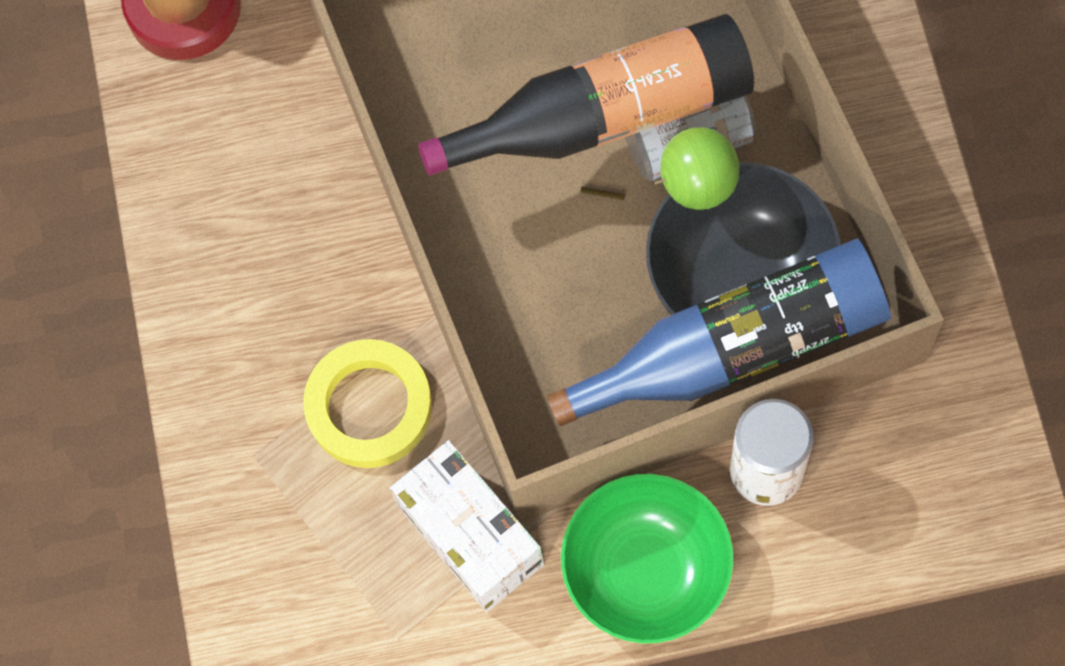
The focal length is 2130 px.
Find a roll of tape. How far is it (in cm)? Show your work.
Pixel: (351, 363)
Edges: (344, 344), (391, 462)
Size in pixels = sqrt((391 - 344)^2 + (462 - 344)^2) = 127 px
True size: about 11.9 cm
Distance from the camera = focal length * true size / size in pixels = 2130 * 11.9 / 127 = 199.6 cm
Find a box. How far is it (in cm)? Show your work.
Pixel: (468, 526)
Edges: (417, 465), (518, 585)
Size in pixels = sqrt((518 - 417)^2 + (585 - 465)^2) = 157 px
True size: about 13.7 cm
Distance from the camera = focal length * true size / size in pixels = 2130 * 13.7 / 157 = 185.9 cm
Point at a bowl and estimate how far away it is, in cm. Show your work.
Pixel: (646, 559)
Edges: (561, 559), (732, 559)
Size in pixels = 732 - 561 = 171 px
True size: about 15.0 cm
Distance from the camera = focal length * true size / size in pixels = 2130 * 15.0 / 171 = 186.8 cm
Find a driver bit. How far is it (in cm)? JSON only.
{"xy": [602, 193], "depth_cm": 200.3}
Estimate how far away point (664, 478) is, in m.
1.875
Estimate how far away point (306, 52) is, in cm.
207.5
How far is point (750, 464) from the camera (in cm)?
180.4
